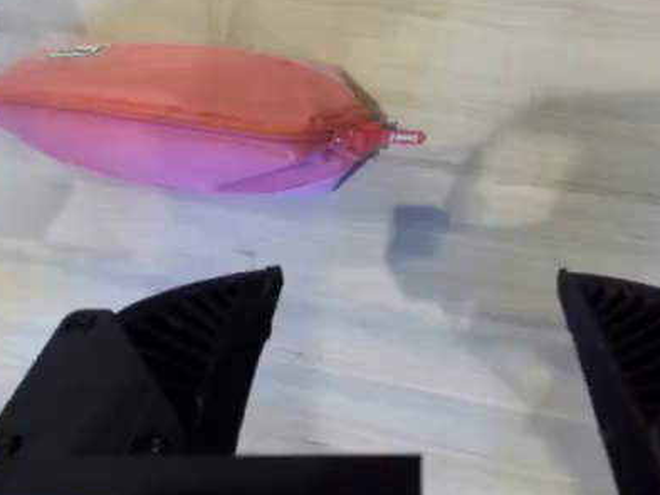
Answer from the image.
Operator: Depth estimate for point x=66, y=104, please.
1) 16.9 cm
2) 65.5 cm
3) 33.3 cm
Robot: 3
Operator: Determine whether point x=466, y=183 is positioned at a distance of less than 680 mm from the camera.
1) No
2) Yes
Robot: 2
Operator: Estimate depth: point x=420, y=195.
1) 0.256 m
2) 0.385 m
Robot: 2
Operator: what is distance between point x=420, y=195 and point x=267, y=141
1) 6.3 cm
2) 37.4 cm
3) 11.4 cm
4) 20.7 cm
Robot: 3
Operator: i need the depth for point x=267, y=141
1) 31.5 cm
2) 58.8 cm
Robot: 1
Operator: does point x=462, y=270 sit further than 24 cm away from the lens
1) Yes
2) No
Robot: 1
